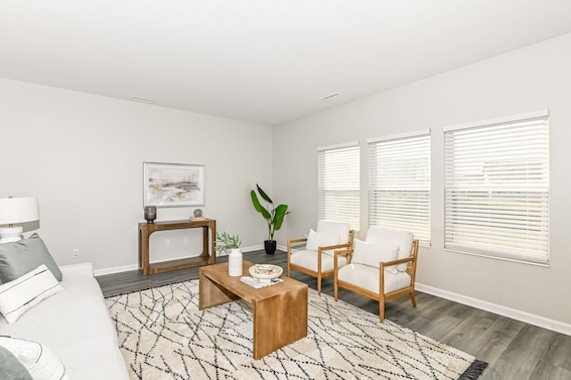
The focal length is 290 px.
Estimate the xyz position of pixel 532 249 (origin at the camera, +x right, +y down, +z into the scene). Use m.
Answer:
(2.44, 0.59, 3.00)

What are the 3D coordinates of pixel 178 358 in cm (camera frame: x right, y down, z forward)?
(-82, 129, 220)

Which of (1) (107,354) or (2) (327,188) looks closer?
(1) (107,354)

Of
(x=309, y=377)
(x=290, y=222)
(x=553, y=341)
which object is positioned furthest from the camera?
(x=290, y=222)

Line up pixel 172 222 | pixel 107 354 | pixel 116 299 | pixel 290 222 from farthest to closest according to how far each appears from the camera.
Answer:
pixel 290 222 > pixel 172 222 > pixel 116 299 > pixel 107 354

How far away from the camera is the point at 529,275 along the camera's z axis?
3.01 m

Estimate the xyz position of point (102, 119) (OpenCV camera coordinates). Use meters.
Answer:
(-2.81, -1.08, 4.31)

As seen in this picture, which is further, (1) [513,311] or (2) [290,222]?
(2) [290,222]

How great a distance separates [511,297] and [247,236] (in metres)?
4.28

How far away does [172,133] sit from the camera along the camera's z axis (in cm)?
502

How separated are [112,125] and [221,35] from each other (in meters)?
2.78

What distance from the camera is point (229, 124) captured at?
18.9 ft

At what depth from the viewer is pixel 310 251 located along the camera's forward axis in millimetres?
4046

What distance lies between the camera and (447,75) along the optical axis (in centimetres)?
356

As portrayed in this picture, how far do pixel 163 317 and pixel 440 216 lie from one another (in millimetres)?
3348

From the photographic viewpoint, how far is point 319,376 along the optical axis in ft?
6.75

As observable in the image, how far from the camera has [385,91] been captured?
4188mm

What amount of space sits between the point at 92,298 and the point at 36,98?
3187 mm

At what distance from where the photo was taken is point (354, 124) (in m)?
4.62

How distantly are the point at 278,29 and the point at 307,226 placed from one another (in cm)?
368

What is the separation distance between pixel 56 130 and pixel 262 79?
9.85 ft

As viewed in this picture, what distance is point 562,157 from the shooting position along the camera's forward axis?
2.83 meters

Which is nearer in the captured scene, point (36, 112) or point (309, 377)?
point (309, 377)
